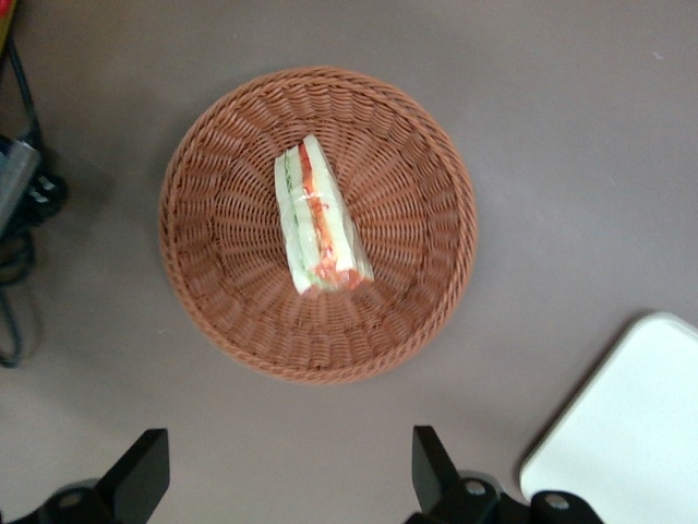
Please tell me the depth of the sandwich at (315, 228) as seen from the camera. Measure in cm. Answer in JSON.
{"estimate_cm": 33.3}

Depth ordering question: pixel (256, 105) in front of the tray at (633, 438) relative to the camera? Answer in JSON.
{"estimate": true}

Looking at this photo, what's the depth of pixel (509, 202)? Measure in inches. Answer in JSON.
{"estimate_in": 17.2}

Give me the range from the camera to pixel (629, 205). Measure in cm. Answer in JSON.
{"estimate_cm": 43.6}

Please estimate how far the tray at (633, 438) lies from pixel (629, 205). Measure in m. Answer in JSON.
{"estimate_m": 0.273}

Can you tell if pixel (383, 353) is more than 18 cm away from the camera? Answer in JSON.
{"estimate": true}

